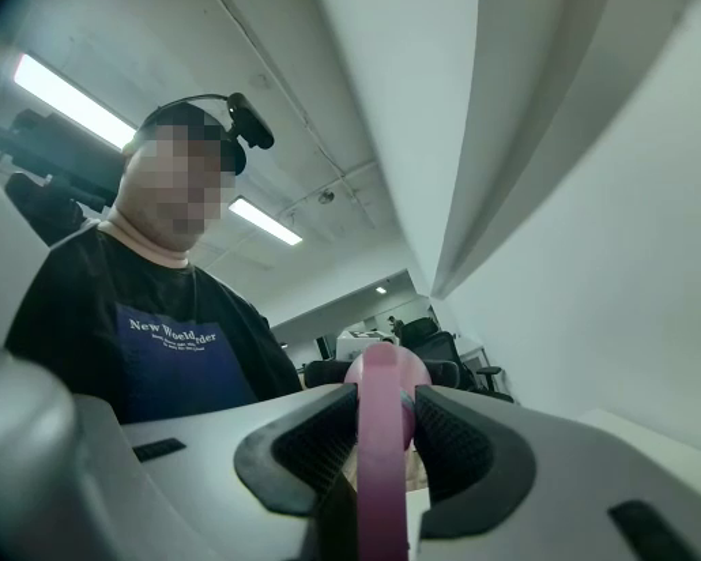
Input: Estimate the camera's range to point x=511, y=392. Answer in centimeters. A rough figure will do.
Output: Roughly 103 centimeters.
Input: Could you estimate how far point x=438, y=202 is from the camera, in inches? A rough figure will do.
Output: Roughly 26 inches.
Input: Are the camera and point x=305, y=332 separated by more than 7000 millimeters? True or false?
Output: False.
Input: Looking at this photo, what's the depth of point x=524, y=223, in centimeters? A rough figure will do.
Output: Roughly 45 centimeters.
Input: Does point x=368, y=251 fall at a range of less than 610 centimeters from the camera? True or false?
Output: True.
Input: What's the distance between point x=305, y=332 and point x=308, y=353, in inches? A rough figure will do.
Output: Roughly 19 inches.
